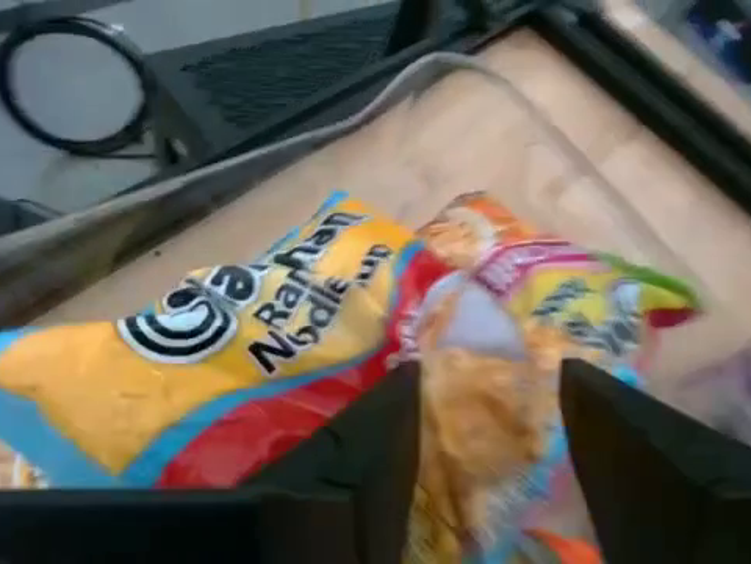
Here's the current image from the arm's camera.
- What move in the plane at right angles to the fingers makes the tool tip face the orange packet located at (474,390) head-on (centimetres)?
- 0.1 centimeters to the left and 1.6 centimeters down.
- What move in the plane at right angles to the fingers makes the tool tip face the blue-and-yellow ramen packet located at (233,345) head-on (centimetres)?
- 5.8 centimeters to the left and 0.3 centimeters up.
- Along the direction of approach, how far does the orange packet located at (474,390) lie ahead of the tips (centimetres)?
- Around 2.1 centimeters forward.
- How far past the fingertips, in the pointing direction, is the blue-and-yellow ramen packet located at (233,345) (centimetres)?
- Around 0.9 centimeters to go.
